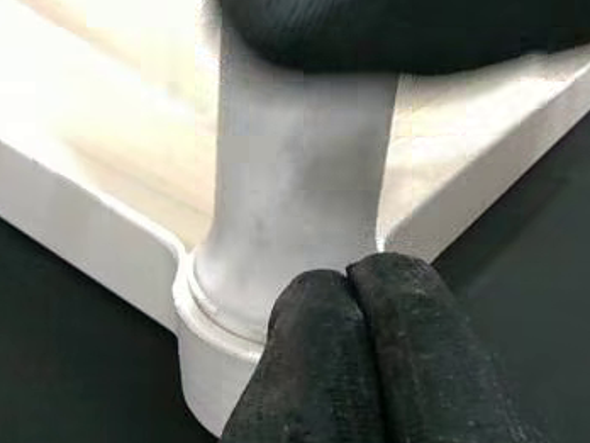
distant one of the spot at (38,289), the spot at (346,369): the spot at (38,289)
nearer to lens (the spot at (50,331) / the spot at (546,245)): the spot at (50,331)
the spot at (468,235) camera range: 27.1 cm
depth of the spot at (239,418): 6.5 cm
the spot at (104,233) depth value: 18.8 cm
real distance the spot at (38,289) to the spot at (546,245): 18.8 cm
